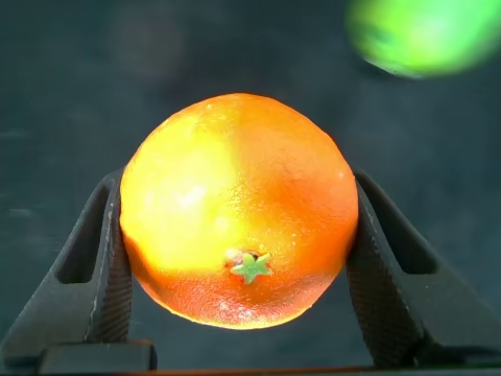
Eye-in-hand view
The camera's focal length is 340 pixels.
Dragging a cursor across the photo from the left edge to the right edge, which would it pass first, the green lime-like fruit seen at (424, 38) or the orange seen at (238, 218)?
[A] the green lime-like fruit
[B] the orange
B
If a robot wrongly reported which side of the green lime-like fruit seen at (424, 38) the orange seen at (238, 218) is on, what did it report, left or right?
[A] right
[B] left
A
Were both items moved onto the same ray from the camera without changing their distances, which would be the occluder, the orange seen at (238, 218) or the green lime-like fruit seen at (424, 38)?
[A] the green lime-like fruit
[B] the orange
B
